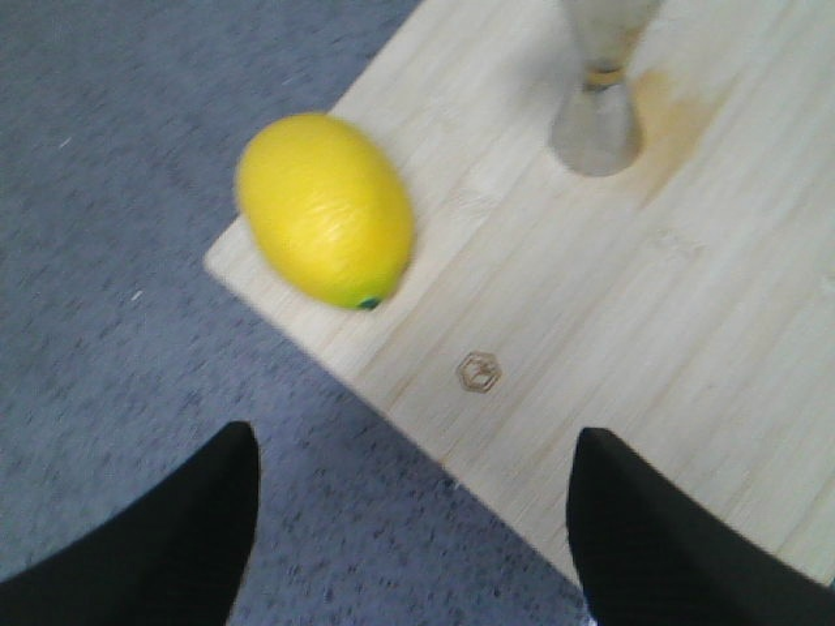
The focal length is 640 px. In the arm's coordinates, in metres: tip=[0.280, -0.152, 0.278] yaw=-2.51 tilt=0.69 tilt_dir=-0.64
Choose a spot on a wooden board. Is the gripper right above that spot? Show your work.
Wooden board: pixel (650, 303)
Where the gripper would land: (492, 477)
Gap right in the picture ~ 0.065 m
Gap up in the picture ~ 0.070 m
Picture right, in the arm's axes = (cos(yaw), sin(yaw)) = (cos(-2.51), sin(-2.51)) = (-0.807, -0.590)
Picture up, in the arm's axes = (-sin(yaw), cos(yaw)) = (0.590, -0.807)
Move = gap right * picture right + gap up * picture up = 0.065 * (-0.807, -0.590) + 0.070 * (0.590, -0.807) = (-0.011, -0.095) m
Target = tip + move = (0.280, -0.152) + (-0.011, -0.095) = (0.269, -0.247) m
Length of the move = sqrt((-0.011)**2 + (-0.095)**2) = 0.096 m
Lined up (within 0.02 m)? 0.096 >= 0.02, so no
